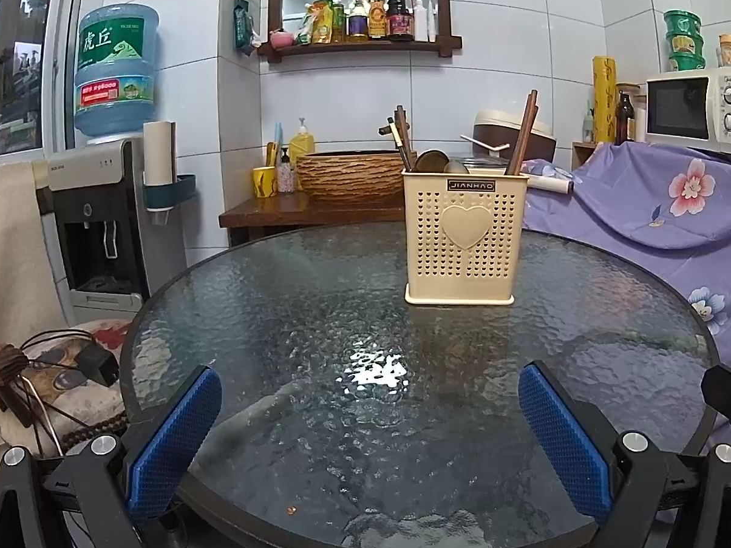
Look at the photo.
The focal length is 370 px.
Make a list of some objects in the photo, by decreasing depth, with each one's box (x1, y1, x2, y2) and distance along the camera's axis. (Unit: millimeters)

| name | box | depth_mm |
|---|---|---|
| yellow pump bottle | [288, 117, 315, 167] | 1336 |
| yellow cup | [252, 166, 277, 198] | 1258 |
| brown wicker basket | [296, 151, 403, 203] | 1026 |
| black water dispenser | [49, 137, 186, 322] | 849 |
| blue water jug | [73, 4, 158, 140] | 748 |
| beige plastic utensil holder | [403, 173, 527, 305] | 407 |

